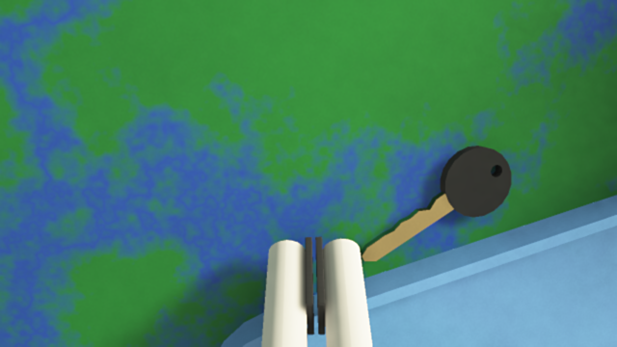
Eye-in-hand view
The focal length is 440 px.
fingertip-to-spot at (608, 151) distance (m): 0.107
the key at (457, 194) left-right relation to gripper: right
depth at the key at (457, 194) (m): 0.141
